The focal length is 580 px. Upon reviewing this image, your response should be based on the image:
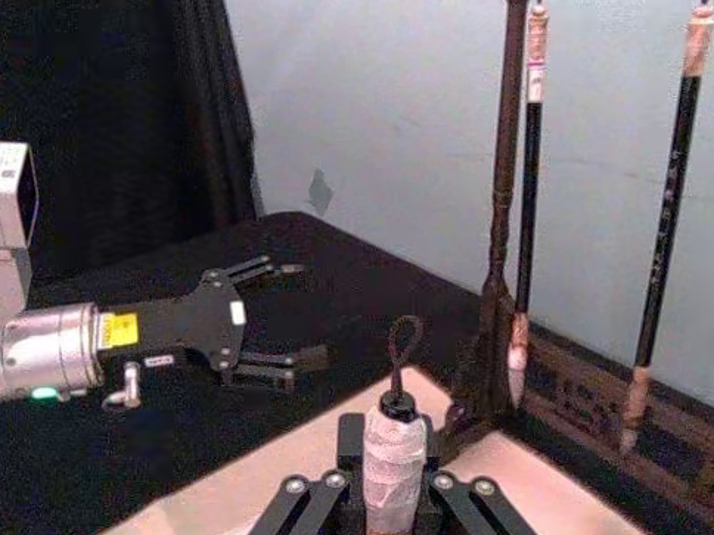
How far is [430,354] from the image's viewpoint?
56.7cm

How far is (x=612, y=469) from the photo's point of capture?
0.416 m

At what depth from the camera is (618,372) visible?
52.2 cm

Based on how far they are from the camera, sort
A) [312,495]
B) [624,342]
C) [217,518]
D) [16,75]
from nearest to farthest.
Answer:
[312,495] → [217,518] → [624,342] → [16,75]

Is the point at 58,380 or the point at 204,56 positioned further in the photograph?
the point at 204,56

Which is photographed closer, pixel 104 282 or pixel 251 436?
pixel 251 436

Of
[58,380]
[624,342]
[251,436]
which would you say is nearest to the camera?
[58,380]

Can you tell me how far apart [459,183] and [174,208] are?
0.553 m

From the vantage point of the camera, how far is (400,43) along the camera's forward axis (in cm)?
62.2

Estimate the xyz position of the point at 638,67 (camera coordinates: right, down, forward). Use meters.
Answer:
(0.211, -0.151, 0.428)

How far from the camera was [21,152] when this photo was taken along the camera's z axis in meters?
0.285

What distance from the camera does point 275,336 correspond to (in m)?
0.619

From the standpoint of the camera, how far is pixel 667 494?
33.8 centimetres

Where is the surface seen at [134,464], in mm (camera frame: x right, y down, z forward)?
(-177, 158, 469)

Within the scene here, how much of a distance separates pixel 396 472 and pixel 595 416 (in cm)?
28.0

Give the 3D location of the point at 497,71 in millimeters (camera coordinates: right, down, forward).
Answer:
(131, -183, 533)

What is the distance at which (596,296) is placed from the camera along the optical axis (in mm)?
535

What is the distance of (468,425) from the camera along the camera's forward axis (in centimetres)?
44.2

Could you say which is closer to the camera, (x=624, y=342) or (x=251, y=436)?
(x=251, y=436)

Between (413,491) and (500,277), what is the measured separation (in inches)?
11.09

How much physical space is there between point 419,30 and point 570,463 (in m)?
0.432

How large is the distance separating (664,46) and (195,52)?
697mm

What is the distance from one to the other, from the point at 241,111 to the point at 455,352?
0.585m
